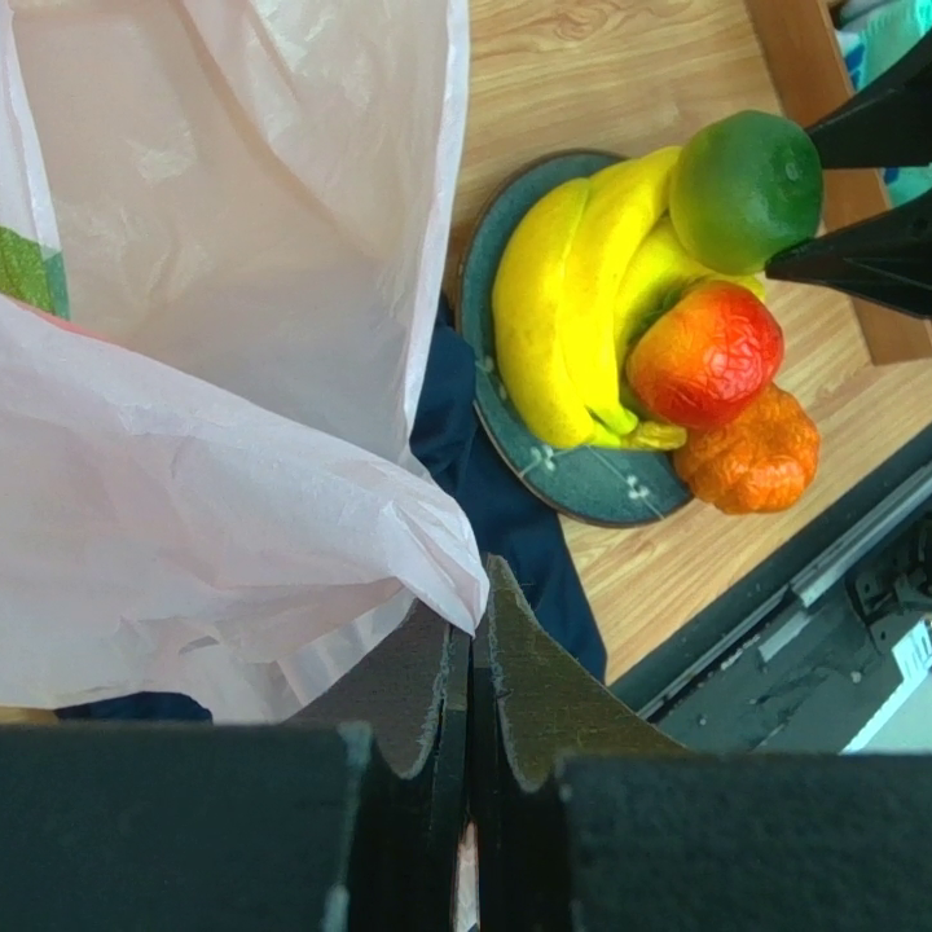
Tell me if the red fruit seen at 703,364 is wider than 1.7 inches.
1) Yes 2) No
1)
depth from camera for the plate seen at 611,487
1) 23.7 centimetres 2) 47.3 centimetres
2)
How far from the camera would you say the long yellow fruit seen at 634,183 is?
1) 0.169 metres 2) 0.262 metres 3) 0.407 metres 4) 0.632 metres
3)
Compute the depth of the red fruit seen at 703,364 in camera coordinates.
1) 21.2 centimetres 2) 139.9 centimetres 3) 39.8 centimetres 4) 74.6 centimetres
3)
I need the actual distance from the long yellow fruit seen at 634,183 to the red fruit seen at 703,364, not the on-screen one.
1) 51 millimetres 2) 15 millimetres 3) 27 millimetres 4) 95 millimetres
4)
